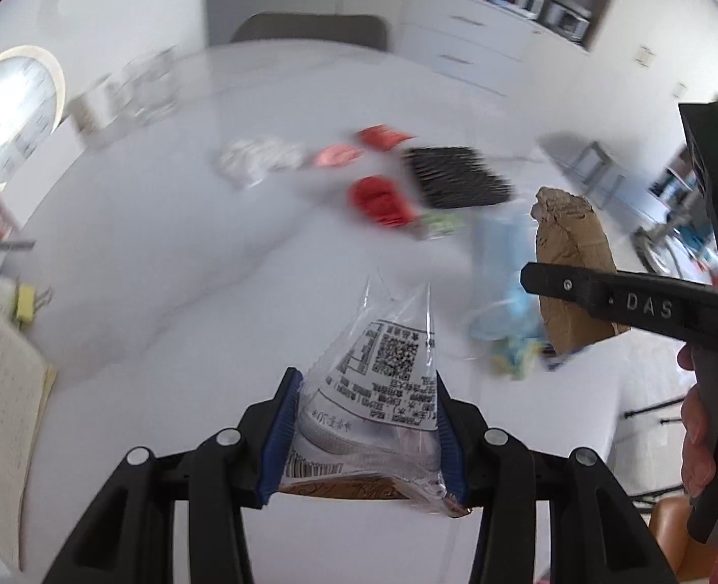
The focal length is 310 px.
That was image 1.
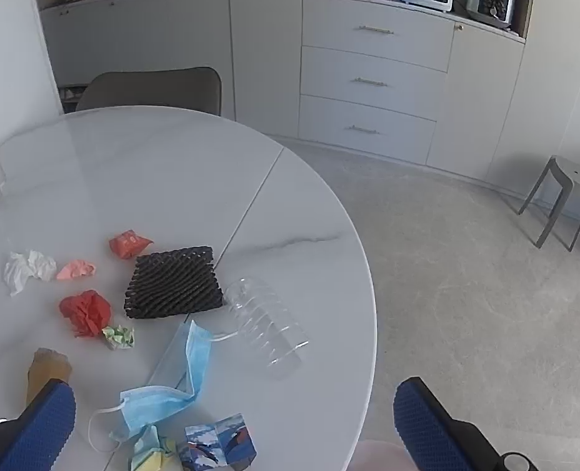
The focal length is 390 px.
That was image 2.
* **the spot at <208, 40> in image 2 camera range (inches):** 79.6
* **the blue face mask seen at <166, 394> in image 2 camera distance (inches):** 14.3
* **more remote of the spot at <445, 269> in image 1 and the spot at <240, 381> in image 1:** spot at <445, 269> in image 1
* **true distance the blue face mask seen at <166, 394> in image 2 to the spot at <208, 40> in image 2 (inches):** 84.3
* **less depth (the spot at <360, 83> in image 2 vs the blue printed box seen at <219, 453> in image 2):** blue printed box seen at <219, 453> in image 2
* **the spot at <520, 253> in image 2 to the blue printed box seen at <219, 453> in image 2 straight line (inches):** 76.8
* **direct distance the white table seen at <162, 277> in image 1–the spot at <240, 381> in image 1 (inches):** 5.3
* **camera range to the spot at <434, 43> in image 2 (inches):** 68.7
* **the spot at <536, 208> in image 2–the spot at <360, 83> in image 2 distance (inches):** 52.9
